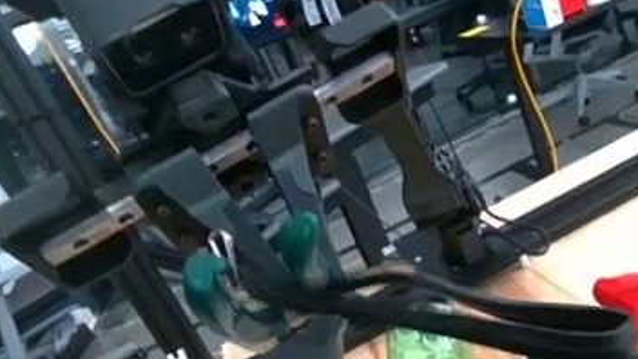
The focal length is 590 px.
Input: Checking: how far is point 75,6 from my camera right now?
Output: 0.221 metres
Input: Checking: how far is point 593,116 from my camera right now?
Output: 3.364 metres
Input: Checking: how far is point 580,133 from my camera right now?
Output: 3.272 metres
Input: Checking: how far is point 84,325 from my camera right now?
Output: 3.128 metres
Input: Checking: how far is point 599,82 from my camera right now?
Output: 3.537 metres
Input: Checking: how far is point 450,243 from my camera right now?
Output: 0.751 metres
